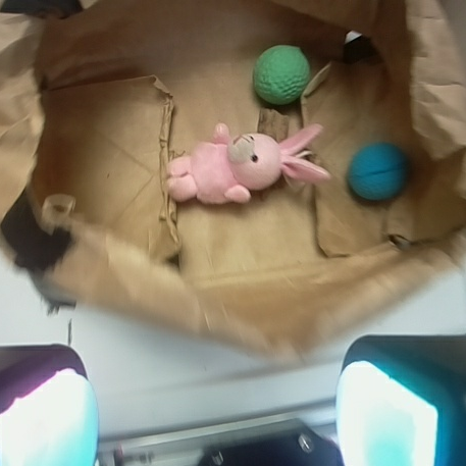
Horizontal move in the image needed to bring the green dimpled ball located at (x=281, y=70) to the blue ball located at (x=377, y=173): right.
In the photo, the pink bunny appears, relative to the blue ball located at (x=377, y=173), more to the left.
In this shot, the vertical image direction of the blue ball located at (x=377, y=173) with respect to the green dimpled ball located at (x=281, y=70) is down.
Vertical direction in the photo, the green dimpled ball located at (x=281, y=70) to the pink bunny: down.
